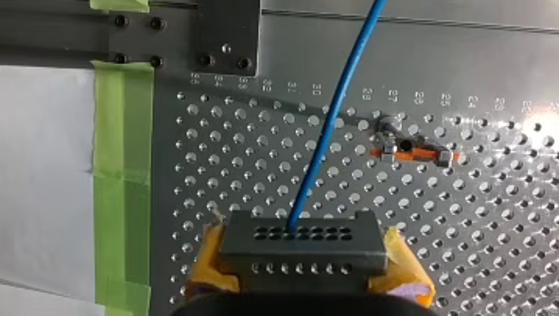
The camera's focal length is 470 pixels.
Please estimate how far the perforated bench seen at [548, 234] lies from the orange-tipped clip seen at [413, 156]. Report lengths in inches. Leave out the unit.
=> 8.8
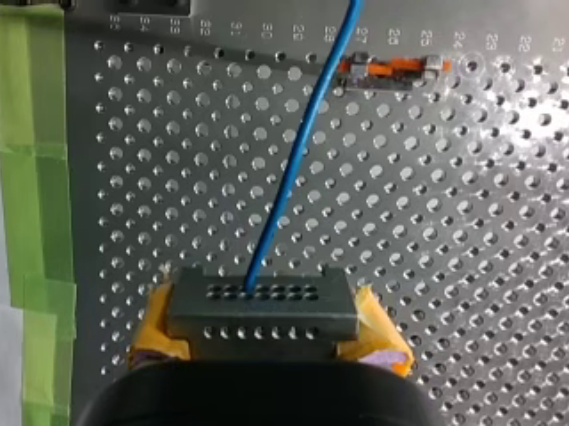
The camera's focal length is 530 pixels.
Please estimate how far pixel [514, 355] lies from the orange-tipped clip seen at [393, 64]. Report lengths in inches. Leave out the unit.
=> 11.1
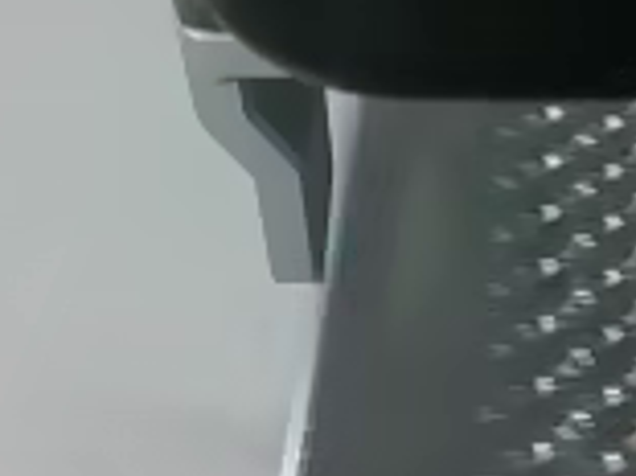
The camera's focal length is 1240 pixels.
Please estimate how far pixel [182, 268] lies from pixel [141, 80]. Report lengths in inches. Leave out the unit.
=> 3.2
